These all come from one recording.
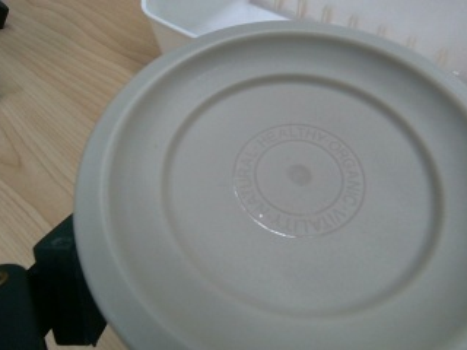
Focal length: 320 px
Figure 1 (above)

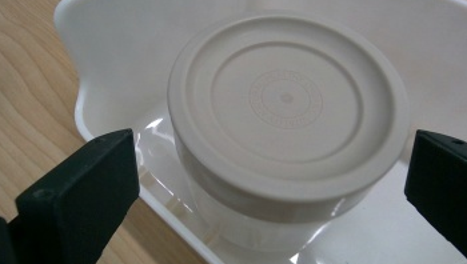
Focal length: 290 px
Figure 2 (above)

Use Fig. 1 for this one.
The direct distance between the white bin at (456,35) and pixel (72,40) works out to 312 millimeters.
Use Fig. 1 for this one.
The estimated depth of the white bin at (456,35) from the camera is 215 millimeters.
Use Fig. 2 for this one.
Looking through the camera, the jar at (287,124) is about 93 millimeters away.
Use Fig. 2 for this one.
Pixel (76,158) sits 73 millimeters from the camera.
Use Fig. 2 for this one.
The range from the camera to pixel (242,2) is 190 millimeters.
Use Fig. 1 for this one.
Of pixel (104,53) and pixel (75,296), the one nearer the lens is pixel (75,296).
